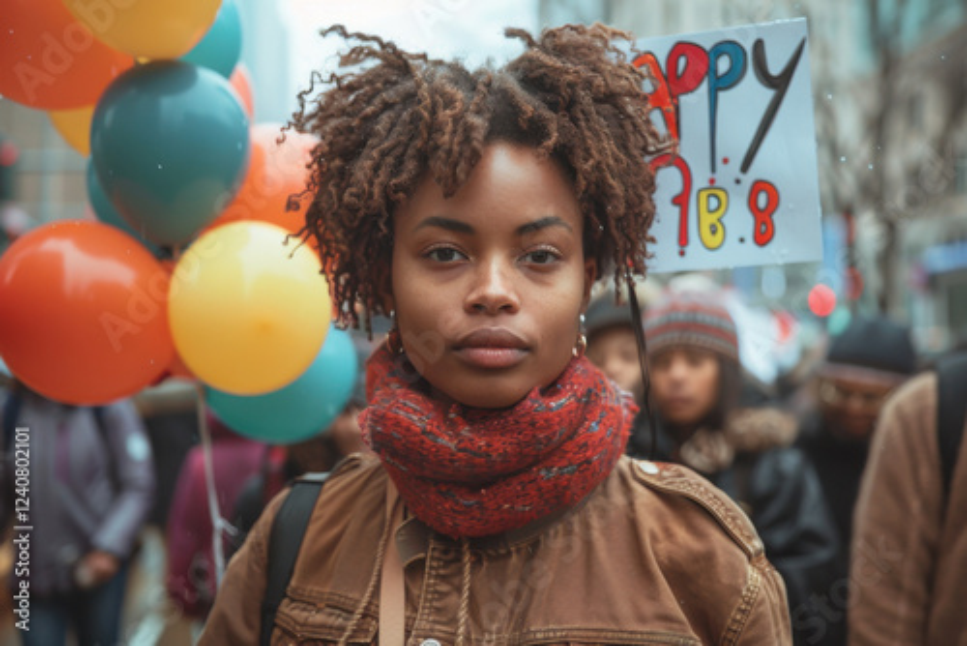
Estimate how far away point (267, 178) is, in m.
2.19
